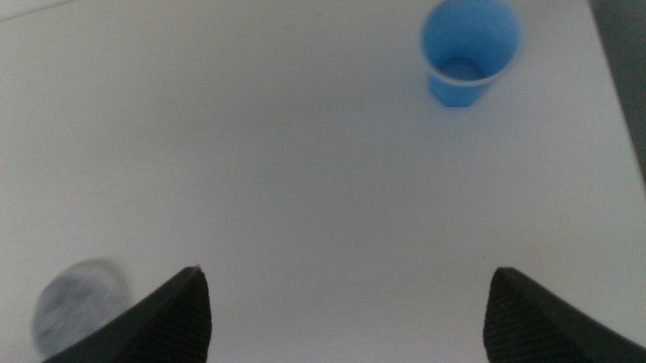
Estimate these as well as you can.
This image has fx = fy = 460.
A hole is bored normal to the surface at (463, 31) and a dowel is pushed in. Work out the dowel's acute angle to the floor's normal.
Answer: ~89 degrees
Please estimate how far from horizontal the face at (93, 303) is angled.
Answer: ~1 degree
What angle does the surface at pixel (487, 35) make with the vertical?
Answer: ~3 degrees
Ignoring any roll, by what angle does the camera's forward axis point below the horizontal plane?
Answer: ~73 degrees
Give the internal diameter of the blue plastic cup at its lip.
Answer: ~5.8 centimetres
